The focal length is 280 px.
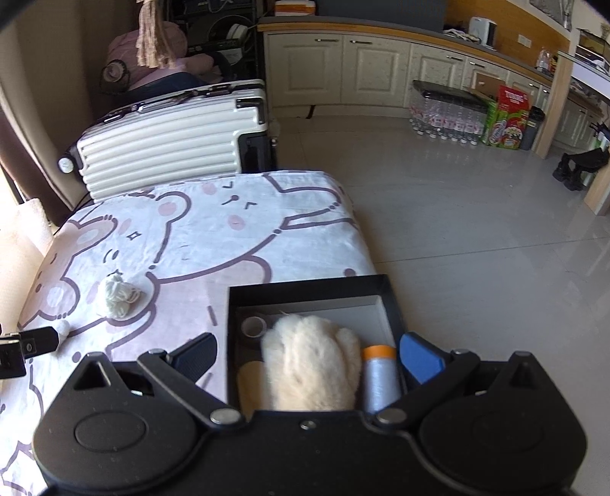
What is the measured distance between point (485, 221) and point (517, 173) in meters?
0.589

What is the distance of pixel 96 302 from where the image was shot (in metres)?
0.378

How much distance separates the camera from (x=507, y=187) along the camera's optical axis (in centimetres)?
95.9

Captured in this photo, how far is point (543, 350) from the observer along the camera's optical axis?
0.498m

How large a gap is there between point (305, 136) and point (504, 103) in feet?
3.523

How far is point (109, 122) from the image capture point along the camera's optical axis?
48.1cm

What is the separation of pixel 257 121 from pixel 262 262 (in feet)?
1.005

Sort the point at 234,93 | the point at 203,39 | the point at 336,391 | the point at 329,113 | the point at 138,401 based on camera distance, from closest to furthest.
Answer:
the point at 138,401, the point at 336,391, the point at 234,93, the point at 203,39, the point at 329,113

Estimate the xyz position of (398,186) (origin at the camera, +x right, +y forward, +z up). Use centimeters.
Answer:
(29.7, 90.2, 26.3)

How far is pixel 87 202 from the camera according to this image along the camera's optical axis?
0.592 metres

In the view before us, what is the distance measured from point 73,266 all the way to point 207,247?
12.63 inches

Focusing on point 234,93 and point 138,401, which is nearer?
point 138,401

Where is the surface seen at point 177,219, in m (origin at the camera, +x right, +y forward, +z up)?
(-0.263, 0.512, 0.089)

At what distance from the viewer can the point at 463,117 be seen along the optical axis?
1101 millimetres

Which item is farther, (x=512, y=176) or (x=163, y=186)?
(x=512, y=176)

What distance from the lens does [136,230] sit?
19.51 inches

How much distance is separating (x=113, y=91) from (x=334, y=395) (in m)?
0.924

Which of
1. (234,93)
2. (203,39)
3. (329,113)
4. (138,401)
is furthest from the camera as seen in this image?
(329,113)

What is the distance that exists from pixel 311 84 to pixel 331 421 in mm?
1450

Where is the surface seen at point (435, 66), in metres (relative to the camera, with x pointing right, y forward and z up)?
(0.652, 1.116, 1.034)

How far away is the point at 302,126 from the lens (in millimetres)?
1237

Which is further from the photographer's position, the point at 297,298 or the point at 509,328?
the point at 509,328

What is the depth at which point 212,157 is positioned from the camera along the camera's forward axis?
566mm
